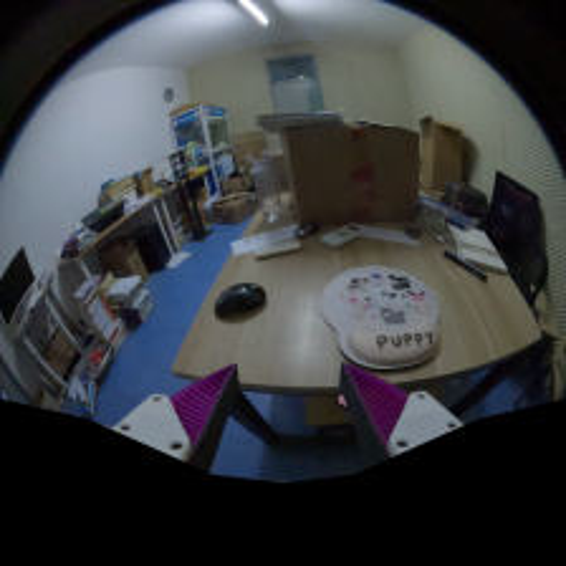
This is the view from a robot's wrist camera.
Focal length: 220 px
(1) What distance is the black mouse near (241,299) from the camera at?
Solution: Roughly 40.5 centimetres.
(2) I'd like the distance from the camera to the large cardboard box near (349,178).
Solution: Roughly 56.5 centimetres.
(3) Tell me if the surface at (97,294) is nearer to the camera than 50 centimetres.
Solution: No.
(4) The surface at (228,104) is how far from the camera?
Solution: Roughly 289.3 centimetres.
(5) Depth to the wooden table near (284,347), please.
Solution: Roughly 33.6 centimetres.
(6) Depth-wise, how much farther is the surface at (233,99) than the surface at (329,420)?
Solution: Roughly 236.5 centimetres.
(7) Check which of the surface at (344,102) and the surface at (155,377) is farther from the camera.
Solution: The surface at (344,102).
